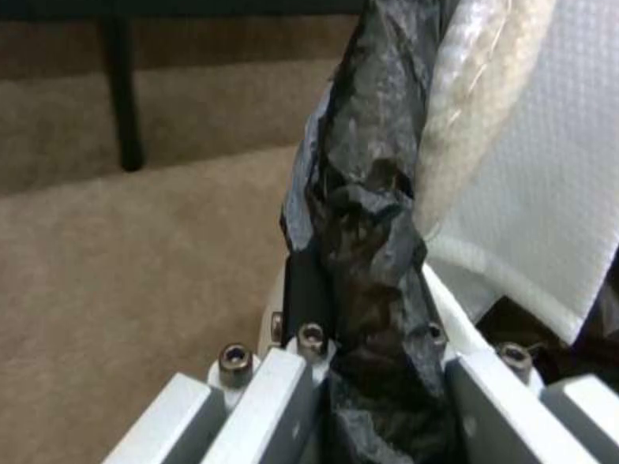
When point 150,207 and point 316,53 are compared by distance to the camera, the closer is point 150,207.
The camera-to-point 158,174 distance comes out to forty-nine centimetres.
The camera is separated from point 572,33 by fourteen centimetres.
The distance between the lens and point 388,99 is eleven centimetres.
